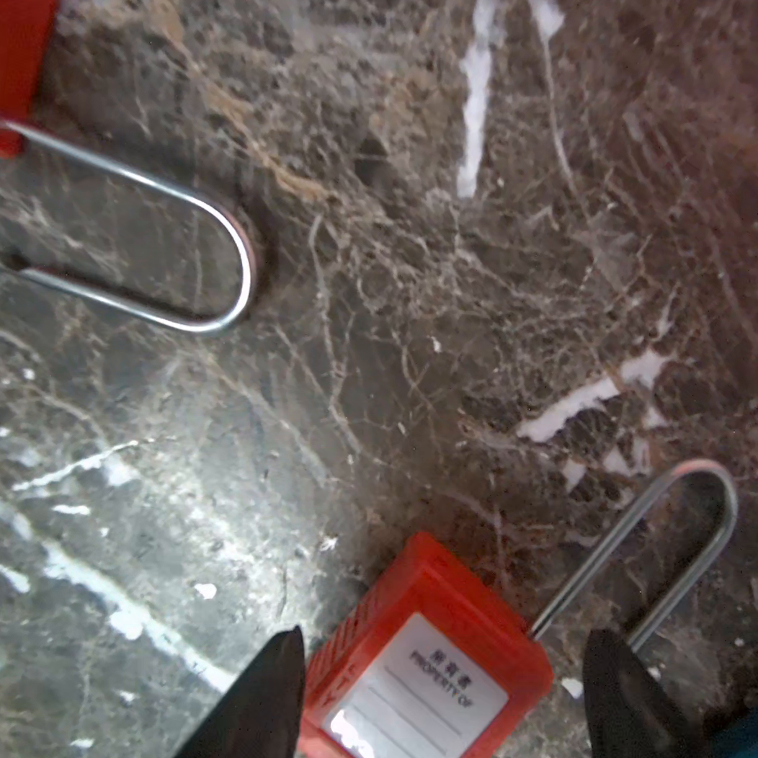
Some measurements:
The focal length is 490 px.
**Question:** In normalised coordinates running from -1 at the right edge to +1 at the left edge, is the shackle located at [720, 531]'s horizontal coordinate negative or positive?
**Answer:** Negative

**Question:** Ranking the objects by how close they appear to the image's bottom edge, closest first, does the shackle located at [720, 531] rank above the red padlock located at [412, 687]?
**Answer:** No

**Question:** If the goal is to get the shackle located at [720, 531] farther from the photo's vertical midline, should I tap its right or left side?
**Answer:** Left

